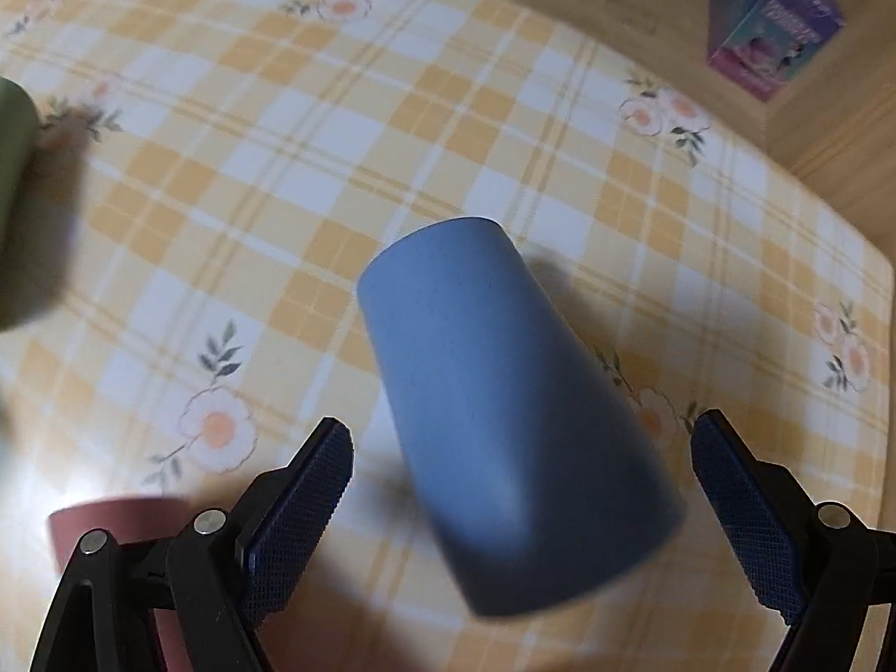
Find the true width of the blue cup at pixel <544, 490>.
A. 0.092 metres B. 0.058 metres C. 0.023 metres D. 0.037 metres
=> B
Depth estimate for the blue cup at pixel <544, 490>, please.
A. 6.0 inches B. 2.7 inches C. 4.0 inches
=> C
